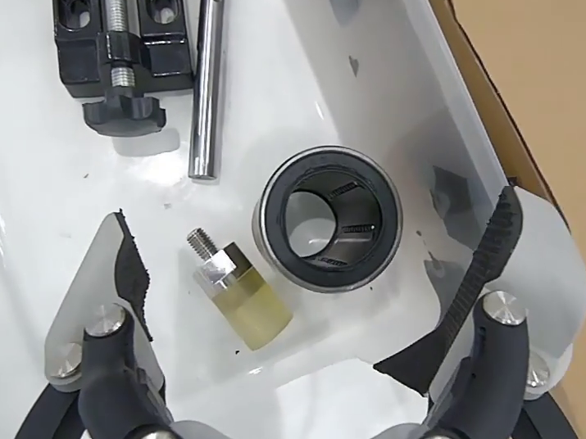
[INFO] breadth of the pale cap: 2.3 centimeters.
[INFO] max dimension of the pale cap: 6.0 centimeters.
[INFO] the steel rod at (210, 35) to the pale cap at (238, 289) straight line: 12.4 centimeters.
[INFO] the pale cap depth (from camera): 17.3 centimeters.
